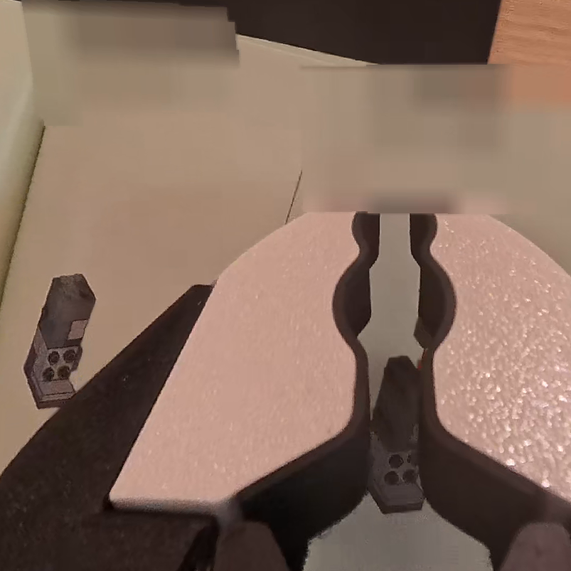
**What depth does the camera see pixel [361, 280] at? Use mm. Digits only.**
100

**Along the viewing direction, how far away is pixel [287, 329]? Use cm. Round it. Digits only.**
9

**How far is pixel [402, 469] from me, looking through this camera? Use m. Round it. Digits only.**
0.16

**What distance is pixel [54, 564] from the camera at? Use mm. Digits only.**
67

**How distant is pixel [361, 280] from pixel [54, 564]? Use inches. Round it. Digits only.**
2

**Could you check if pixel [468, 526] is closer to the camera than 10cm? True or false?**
true

